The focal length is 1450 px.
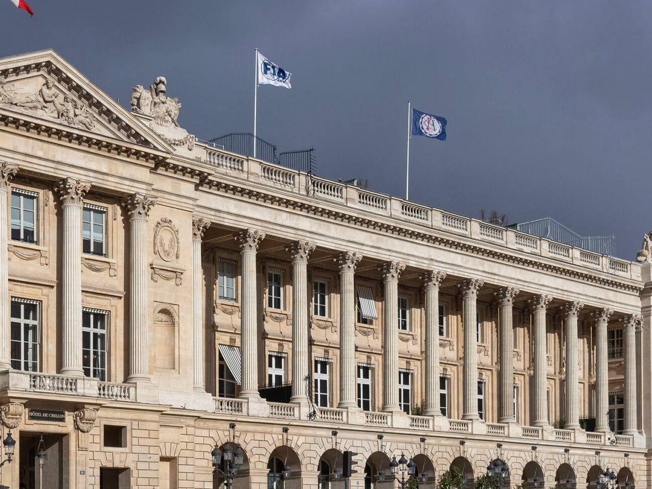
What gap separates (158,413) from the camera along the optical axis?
60.7m

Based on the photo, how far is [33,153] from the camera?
187 ft

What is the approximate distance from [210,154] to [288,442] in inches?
565

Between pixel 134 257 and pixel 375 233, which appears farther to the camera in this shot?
pixel 375 233

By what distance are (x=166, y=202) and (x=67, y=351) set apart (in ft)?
30.7

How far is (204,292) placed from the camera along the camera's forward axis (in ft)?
233

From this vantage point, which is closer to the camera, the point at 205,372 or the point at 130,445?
the point at 130,445

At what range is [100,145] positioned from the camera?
59.5 metres

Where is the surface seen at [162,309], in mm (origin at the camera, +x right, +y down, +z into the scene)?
(-7125, 2839, 62802)

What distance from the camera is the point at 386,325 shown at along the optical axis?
77.7m

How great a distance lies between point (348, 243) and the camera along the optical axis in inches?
2939

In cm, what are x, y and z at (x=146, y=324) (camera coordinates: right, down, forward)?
(-756, 338, 6065)

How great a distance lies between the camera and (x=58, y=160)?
58192 millimetres

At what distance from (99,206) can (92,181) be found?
169 centimetres

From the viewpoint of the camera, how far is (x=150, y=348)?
61303 millimetres

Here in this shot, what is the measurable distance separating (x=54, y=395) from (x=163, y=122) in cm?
1490

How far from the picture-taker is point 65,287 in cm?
5774

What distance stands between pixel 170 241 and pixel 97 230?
4.12m

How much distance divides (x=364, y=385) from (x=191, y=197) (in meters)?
18.8

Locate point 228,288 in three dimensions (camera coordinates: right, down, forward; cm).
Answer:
(-492, 224, 7272)

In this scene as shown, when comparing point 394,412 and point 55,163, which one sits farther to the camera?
point 394,412
